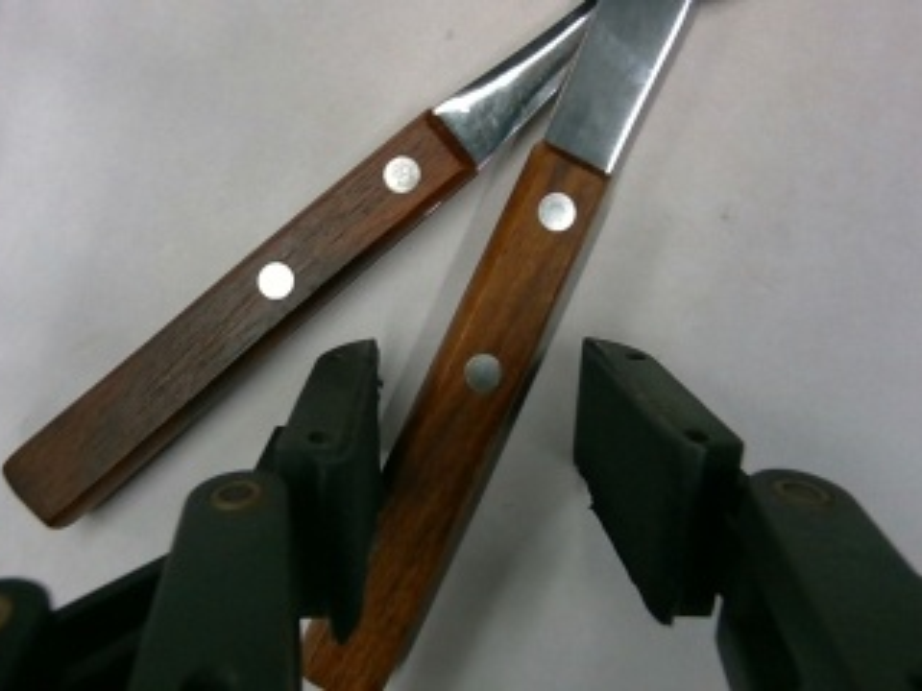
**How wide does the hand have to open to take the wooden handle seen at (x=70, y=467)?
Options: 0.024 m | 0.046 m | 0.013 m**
0.013 m

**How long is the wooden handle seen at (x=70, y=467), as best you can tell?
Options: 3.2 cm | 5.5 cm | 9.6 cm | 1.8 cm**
9.6 cm

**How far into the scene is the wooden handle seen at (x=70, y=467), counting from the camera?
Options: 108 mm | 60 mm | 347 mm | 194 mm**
108 mm

